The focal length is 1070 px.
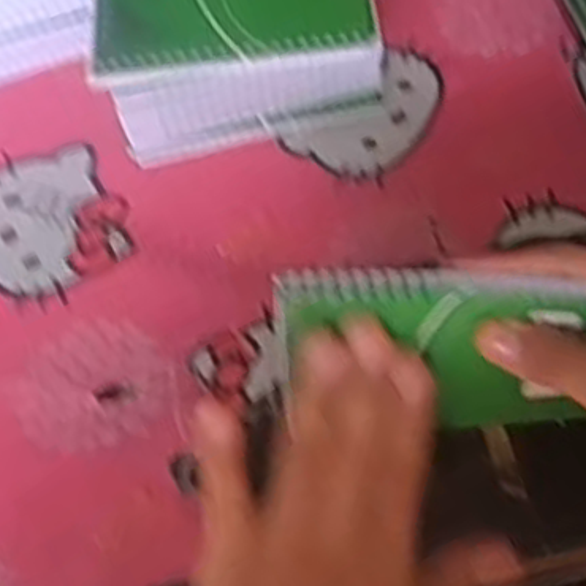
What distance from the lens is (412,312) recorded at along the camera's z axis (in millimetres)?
408

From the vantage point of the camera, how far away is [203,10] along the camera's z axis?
20.27 inches

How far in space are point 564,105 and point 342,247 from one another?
0.463 feet

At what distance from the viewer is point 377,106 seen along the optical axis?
0.562 metres

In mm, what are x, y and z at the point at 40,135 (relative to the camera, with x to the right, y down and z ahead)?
(-135, -85, 587)

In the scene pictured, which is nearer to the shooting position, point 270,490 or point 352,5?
point 270,490

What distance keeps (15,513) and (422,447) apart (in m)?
0.195

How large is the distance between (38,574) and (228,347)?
12.6 centimetres

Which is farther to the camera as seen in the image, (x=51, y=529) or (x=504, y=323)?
(x=51, y=529)

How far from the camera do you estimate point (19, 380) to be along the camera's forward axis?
532 mm

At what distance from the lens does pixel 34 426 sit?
521 millimetres

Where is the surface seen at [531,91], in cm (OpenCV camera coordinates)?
(12.7, -10.8, 55.7)

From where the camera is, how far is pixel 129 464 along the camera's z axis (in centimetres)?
50.5

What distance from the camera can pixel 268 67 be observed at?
50.7cm

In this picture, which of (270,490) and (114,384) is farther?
(114,384)

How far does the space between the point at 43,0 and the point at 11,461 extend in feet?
0.761

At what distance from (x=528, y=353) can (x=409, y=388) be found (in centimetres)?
4.8

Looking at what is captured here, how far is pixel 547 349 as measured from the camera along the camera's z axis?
16.02 inches

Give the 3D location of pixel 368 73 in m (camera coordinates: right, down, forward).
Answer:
(0.036, -0.106, 0.508)

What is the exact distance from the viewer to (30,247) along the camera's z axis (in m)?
0.558

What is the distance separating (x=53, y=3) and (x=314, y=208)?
17.5 centimetres
